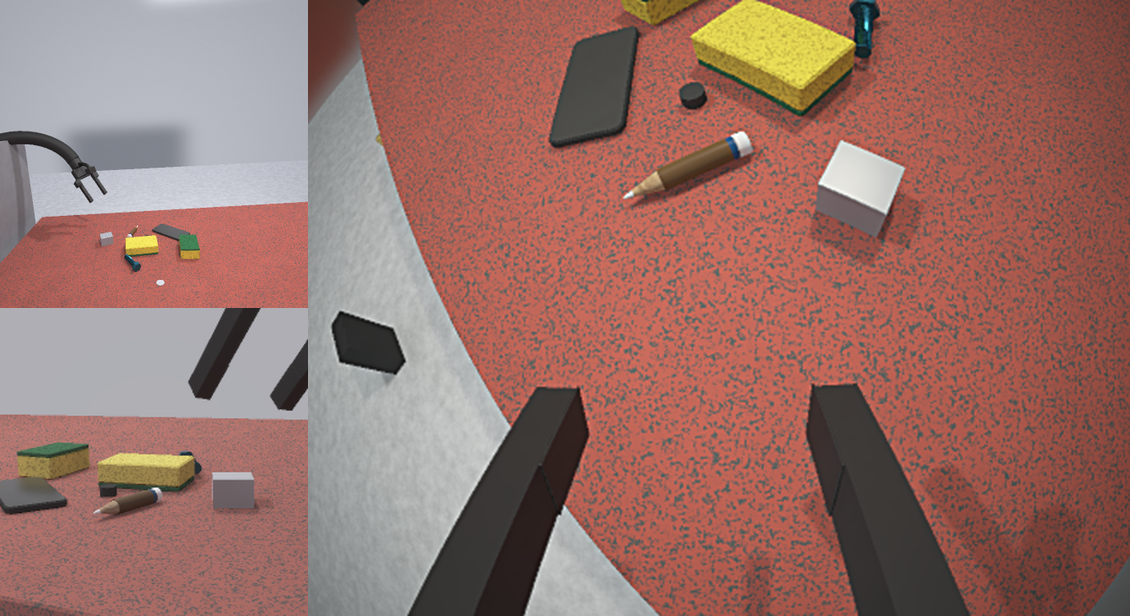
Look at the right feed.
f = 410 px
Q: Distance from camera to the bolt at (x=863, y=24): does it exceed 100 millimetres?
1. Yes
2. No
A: 1. Yes
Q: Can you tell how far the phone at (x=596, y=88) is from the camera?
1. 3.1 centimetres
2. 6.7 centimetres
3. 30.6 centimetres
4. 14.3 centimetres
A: 3. 30.6 centimetres
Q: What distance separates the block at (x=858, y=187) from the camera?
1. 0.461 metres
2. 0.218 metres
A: 2. 0.218 metres
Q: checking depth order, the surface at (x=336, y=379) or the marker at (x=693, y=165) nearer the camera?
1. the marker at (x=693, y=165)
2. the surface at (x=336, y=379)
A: 1. the marker at (x=693, y=165)
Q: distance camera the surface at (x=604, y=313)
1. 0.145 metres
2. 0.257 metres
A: 2. 0.257 metres
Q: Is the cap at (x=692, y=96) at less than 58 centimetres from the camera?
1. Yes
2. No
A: 1. Yes
